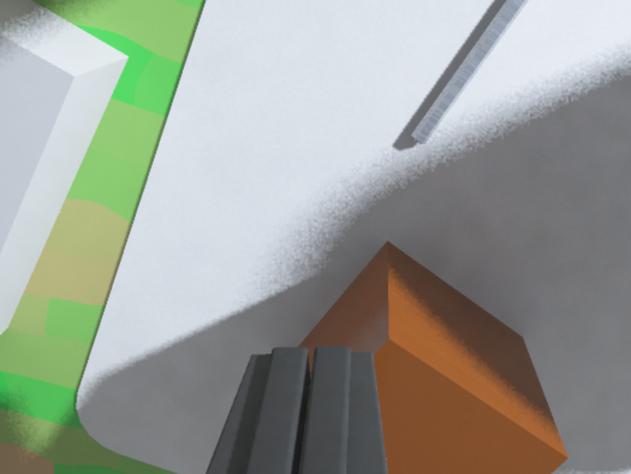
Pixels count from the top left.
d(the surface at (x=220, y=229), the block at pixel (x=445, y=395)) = 6.5 cm
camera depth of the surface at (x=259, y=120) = 13.8 cm
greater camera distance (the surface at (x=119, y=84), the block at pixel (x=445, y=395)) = the surface at (x=119, y=84)
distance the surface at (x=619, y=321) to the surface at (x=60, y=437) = 14.7 cm
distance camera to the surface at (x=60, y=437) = 17.7 cm
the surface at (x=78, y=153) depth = 14.0 cm
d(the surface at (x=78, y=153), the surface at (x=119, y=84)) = 1.7 cm
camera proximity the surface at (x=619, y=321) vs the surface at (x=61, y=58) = the surface at (x=61, y=58)
